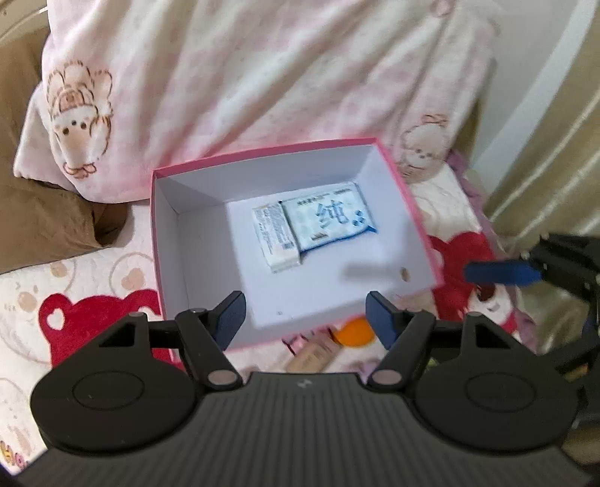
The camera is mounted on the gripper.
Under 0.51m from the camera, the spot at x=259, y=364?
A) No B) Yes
B

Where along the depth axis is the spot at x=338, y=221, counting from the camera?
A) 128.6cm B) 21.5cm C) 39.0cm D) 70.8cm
C

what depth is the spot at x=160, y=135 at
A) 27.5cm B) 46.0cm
A

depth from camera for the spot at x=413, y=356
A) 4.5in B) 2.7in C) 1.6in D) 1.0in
B

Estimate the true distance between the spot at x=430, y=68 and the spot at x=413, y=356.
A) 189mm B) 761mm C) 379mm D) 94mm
C

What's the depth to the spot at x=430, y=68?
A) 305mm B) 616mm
A

